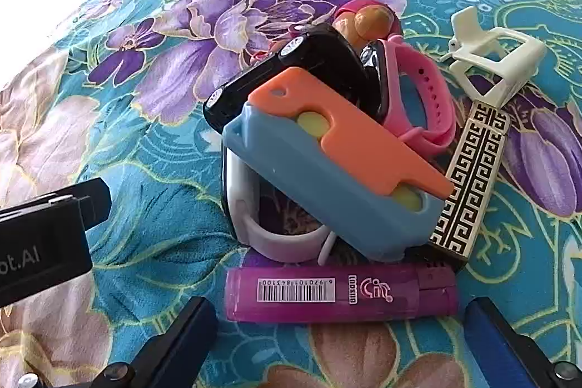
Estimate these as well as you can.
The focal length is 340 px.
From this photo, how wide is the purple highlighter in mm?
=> 19 mm.
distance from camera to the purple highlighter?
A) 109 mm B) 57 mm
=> A
